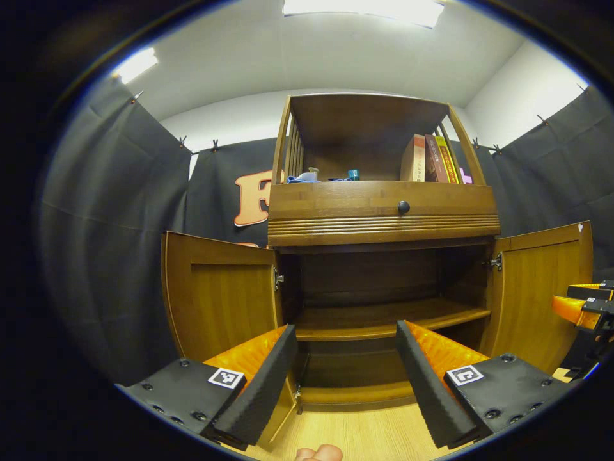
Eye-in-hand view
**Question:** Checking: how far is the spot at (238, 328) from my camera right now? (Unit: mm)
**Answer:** 277mm

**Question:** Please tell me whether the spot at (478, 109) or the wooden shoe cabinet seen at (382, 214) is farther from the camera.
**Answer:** the spot at (478, 109)

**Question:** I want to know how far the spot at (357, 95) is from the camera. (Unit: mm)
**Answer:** 565mm

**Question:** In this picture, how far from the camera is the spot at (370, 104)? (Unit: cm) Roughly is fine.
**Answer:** 60cm

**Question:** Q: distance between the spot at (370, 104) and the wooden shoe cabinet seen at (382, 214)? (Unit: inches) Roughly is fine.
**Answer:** 21in

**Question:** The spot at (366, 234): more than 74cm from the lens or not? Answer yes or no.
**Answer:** no

